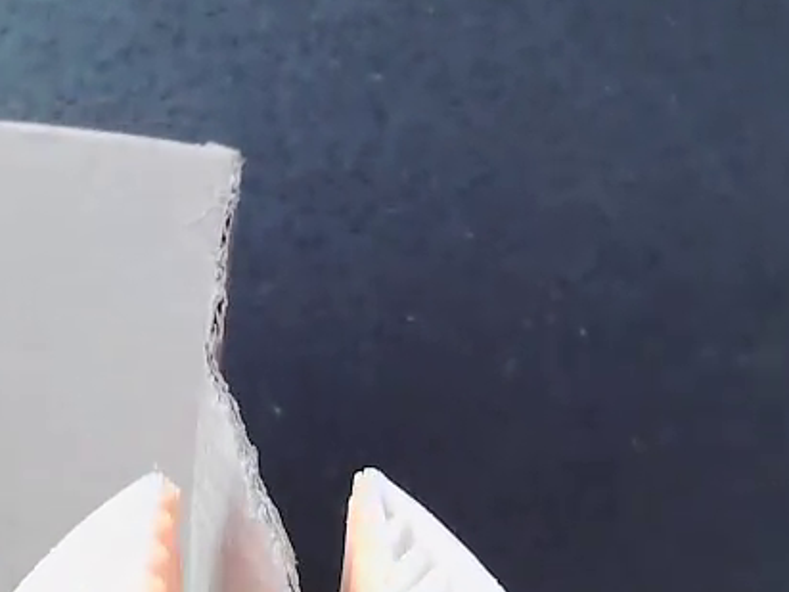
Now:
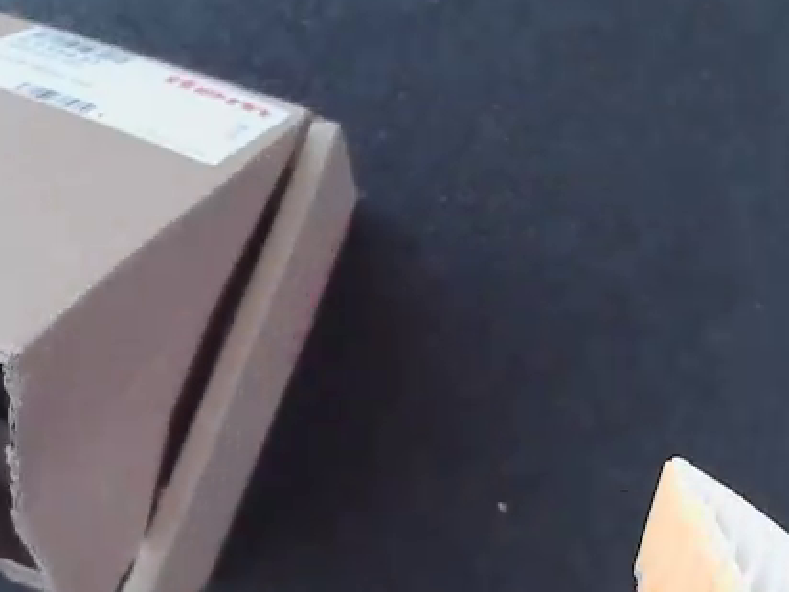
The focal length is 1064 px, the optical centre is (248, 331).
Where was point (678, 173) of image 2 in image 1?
out of view
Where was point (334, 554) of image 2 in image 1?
out of view
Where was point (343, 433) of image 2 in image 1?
out of view
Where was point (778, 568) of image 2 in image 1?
on the gripper
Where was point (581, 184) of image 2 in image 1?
out of view
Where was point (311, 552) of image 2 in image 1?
out of view
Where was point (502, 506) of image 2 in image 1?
out of view
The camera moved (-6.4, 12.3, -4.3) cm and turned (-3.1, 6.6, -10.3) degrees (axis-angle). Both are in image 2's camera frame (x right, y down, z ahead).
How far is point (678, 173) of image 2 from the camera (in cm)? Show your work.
In image 1: out of view, so can't triangulate
Estimated depth ≈ 30.6 cm
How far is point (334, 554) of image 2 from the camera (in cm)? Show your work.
In image 1: out of view, so can't triangulate
Estimated depth ≈ 31.4 cm
